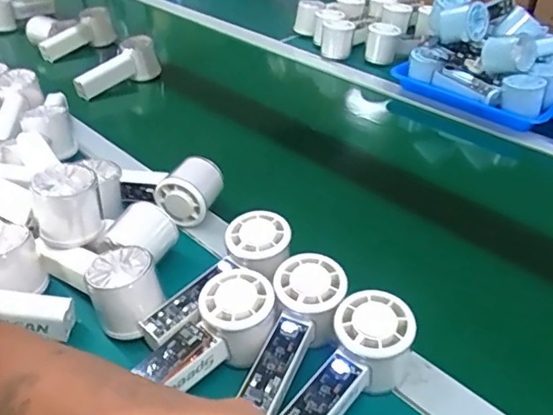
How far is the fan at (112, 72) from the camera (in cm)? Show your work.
Edge pixels: (73, 83), (156, 55)
Physical span ~ 15.1 cm
Span in the image = sqrt((156 - 73)**2 + (83 - 55)**2) = 88 px
Focal length ~ 520 px
Depth = focal length * physical span / span in the image = 520 * 15.1 / 88 = 89.2 cm
